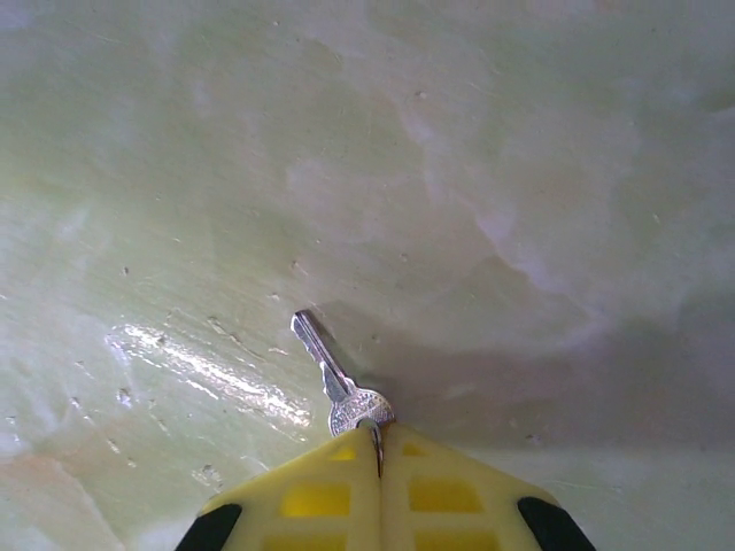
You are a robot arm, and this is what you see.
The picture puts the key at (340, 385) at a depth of 10.0 centimetres.
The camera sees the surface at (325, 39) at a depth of 9.6 centimetres.
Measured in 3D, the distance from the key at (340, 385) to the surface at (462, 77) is 7.1 centimetres.
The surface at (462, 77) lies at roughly 9.3 centimetres from the camera.
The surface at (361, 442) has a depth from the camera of 8.3 centimetres.
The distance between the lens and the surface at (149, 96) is 10.3 centimetres.
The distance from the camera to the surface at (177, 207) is 10.3 centimetres.
